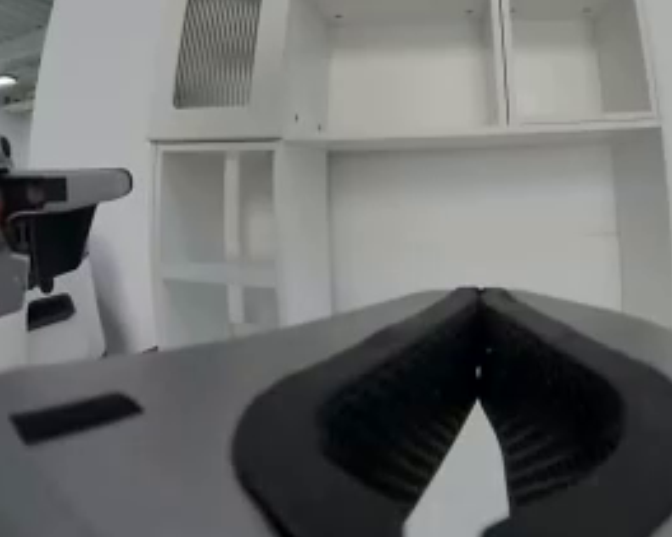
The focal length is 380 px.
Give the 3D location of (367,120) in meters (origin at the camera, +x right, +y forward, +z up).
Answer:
(0.062, 0.877, 0.341)

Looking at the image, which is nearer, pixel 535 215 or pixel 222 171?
pixel 535 215

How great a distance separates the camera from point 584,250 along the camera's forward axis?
2.629 ft

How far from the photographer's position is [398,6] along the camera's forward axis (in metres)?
0.711

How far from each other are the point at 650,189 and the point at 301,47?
2.507 ft

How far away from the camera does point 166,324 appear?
2.815 feet

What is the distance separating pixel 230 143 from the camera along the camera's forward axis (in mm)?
726

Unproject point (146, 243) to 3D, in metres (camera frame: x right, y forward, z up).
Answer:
(-0.551, 1.183, 0.045)

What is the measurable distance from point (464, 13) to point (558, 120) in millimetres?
395

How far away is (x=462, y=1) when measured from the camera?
65.0cm

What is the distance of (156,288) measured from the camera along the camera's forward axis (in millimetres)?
831

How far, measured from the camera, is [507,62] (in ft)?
1.767

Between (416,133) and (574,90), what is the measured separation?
1.495 ft

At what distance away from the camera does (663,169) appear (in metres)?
0.502

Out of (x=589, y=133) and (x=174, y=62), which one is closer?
(x=589, y=133)

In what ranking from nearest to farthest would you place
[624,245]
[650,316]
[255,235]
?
1. [650,316]
2. [624,245]
3. [255,235]

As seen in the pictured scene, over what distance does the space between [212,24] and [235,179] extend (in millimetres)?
435

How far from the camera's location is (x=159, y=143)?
778 millimetres

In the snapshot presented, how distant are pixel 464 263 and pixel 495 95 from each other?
42.7 centimetres

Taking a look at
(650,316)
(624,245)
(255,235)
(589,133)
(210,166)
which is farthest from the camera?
(255,235)

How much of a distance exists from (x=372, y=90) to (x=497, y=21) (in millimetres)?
383

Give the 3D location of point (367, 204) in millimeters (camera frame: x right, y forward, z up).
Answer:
(72, 938, 148)
